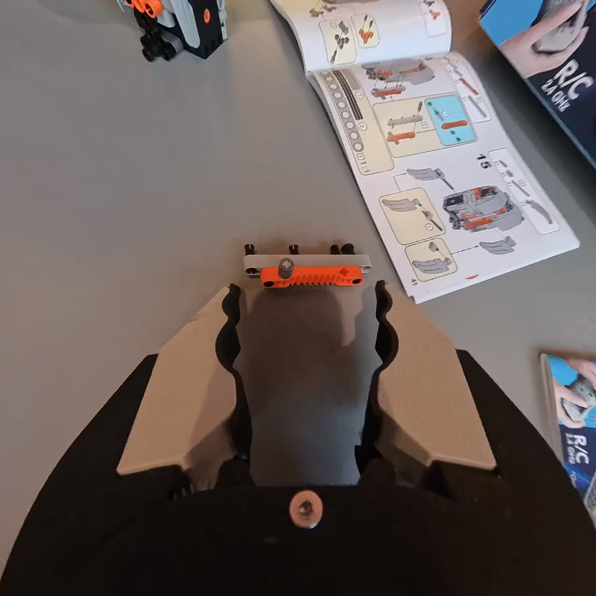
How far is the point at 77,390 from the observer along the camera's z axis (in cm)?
13.8

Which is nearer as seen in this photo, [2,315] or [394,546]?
[394,546]

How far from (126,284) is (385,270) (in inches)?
5.66

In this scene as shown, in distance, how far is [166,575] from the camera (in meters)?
0.042

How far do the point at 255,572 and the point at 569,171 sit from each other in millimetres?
290

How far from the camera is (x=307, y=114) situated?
0.676 ft

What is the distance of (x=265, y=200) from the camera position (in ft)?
0.589

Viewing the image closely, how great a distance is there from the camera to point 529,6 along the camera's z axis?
0.191 meters

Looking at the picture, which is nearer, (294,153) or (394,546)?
(394,546)

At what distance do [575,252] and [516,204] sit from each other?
4.8 cm

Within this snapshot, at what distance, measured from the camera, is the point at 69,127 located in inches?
7.46

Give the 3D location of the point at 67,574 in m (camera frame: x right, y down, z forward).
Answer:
(-0.037, 0.045, 0.046)

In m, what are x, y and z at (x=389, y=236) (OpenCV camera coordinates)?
(0.057, -0.037, 0.174)

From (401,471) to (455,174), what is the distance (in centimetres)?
19.7

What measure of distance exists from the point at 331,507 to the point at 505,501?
34 mm

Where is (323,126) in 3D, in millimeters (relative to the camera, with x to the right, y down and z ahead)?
(19, -118, 203)

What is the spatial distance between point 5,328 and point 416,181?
0.243 meters

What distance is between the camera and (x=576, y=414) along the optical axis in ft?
0.456

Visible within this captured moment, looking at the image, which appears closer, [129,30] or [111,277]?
[111,277]

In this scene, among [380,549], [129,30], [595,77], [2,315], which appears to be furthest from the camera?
[129,30]

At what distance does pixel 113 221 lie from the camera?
0.555 feet

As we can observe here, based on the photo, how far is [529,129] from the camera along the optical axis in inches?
8.39

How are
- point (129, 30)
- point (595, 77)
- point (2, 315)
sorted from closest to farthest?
point (2, 315) < point (595, 77) < point (129, 30)
